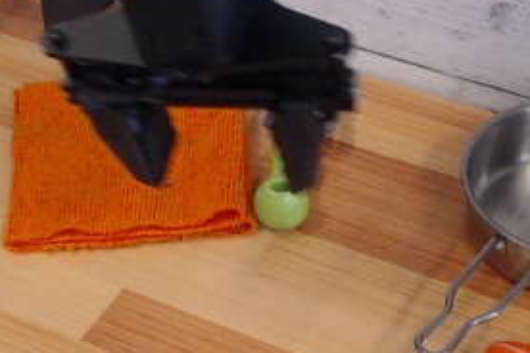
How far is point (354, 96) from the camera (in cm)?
38.0
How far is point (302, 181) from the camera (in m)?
0.406
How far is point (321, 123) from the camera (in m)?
0.382
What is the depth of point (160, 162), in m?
0.424
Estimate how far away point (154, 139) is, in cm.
41.7
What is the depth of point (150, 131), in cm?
41.3
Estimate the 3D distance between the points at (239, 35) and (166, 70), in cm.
2.5
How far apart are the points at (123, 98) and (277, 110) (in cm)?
5.3
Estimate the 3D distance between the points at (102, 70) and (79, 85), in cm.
1.3
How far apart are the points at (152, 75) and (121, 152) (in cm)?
3.3
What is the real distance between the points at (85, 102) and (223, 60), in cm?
5.4
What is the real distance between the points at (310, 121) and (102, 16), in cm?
7.7
